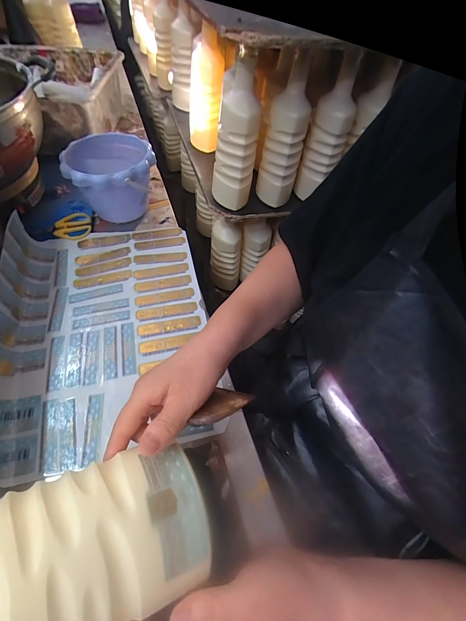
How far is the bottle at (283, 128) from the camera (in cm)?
52.5
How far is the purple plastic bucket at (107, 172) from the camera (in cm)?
54.9
